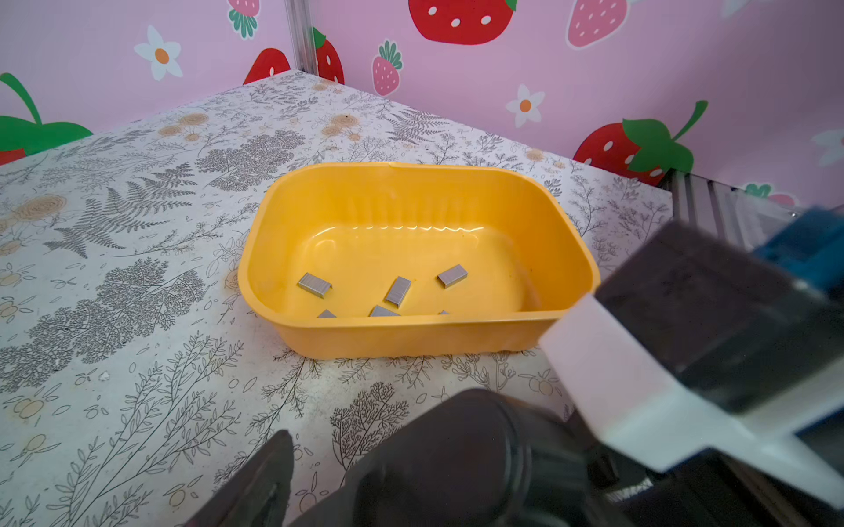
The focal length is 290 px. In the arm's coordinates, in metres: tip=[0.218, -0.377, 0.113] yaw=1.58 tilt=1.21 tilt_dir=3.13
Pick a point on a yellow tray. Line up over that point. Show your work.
Yellow tray: pixel (411, 339)
Spot straight below the gripper: (407, 446)
Error right in the picture ≈ 0.006 m
Error up in the picture ≈ 0.076 m
Picture right, in the arm's axes = (cos(yaw), sin(yaw)) = (cos(1.58), sin(1.58)) = (-0.009, 1.000)
Picture up, in the arm's axes = (-sin(yaw), cos(yaw)) = (-1.000, -0.009)
Move = error right × picture right + error up × picture up = 0.006 × (-0.009, 1.000) + 0.076 × (-1.000, -0.009) = (-0.076, 0.005) m
New position = tip + move = (0.218, -0.377) + (-0.076, 0.005) = (0.142, -0.372) m
Distance to move = √((-0.076)² + 0.005²) = 0.076 m
Already lined up (within 0.02 m)? 0.076 ≥ 0.02, so no
